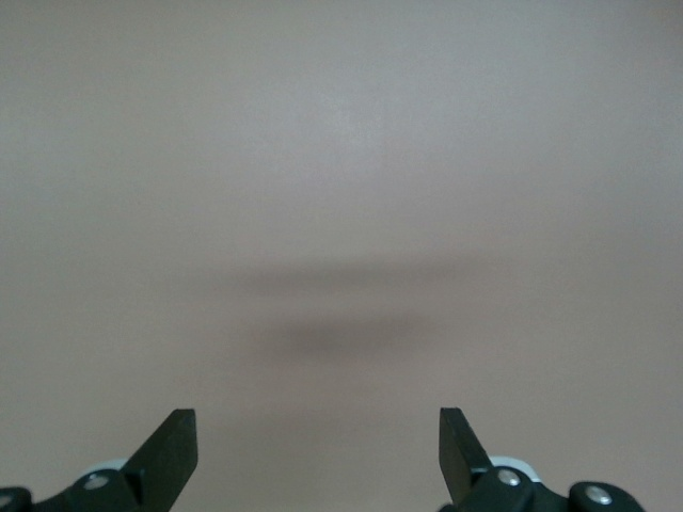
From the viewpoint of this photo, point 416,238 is 53.4 centimeters away.
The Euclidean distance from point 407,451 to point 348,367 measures 15.3 centimeters.
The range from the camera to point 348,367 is 56.7 centimeters.
